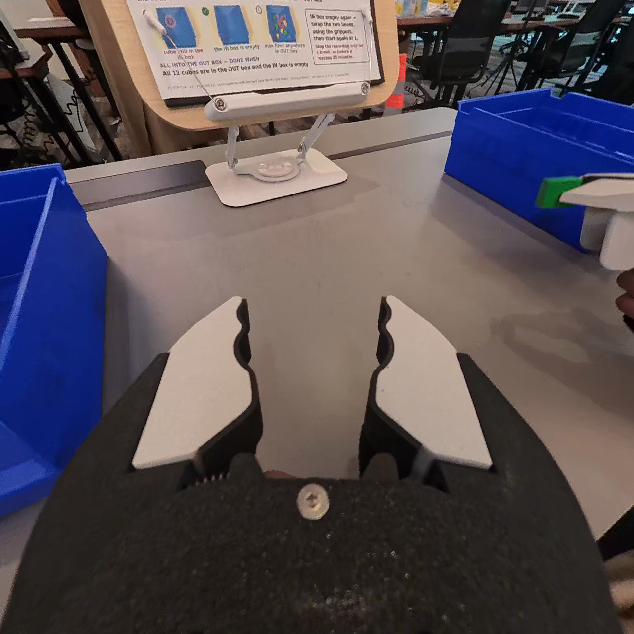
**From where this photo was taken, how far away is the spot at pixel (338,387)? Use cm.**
22.8 centimeters, roughly.

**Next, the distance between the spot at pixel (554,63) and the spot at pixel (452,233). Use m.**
It comes to 3.637 meters.

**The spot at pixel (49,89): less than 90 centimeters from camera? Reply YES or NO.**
NO

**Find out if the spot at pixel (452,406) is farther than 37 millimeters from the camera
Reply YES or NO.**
YES

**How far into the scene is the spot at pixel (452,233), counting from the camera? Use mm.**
About 369 millimeters from the camera.

